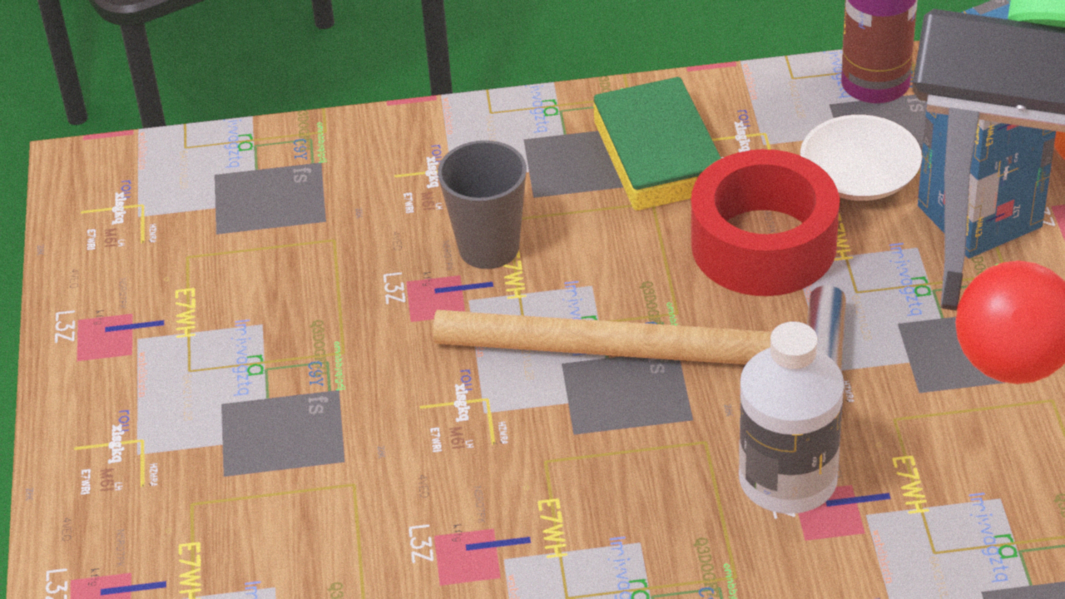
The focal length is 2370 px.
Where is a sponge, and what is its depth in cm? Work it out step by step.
Position in the image: (655, 141)
Endpoints: (611, 160), (702, 120)
Size in pixels = √((702 − 611)² + (160 − 120)²) = 99 px
Actual size ≈ 7.9 cm
Depth = focal length × actual size / size in pixels = 2370 × 7.9 / 99 = 189.1 cm
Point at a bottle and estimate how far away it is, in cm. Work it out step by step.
Position in the image: (790, 423)
Endpoints: (739, 416), (840, 419)
Size in pixels = √((840 − 739)² + (419 − 416)²) = 101 px
Actual size ≈ 6.6 cm
Depth = focal length × actual size / size in pixels = 2370 × 6.6 / 101 = 154.9 cm
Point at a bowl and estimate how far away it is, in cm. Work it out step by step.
Position in the image: (864, 155)
Endpoints: (834, 181), (895, 123)
Size in pixels = √((895 − 834)² + (181 − 123)²) = 84 px
Actual size ≈ 6.9 cm
Depth = focal length × actual size / size in pixels = 2370 × 6.9 / 84 = 194.7 cm
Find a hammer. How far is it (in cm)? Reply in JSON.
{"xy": [638, 334], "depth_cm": 170.8}
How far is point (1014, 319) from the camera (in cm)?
122.9
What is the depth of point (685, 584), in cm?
157.9
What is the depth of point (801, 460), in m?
1.577
